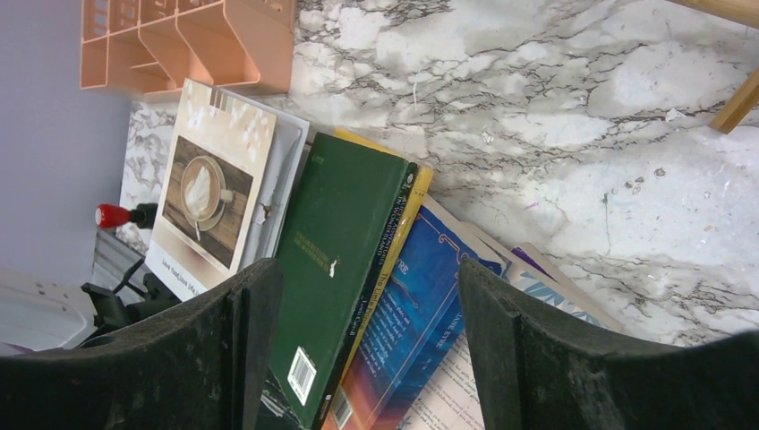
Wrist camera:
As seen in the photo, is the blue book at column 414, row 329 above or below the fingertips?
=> Below
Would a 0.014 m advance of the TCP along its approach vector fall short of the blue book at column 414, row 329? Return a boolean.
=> True
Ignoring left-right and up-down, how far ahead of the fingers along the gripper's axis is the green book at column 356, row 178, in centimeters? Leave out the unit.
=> 13.9
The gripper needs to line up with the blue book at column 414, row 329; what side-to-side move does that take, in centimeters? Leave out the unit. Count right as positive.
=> 2.8
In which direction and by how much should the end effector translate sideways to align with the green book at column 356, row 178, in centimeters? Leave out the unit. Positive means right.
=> -1.4
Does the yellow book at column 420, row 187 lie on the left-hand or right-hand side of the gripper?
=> right
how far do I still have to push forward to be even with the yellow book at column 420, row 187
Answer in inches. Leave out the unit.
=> 4.5
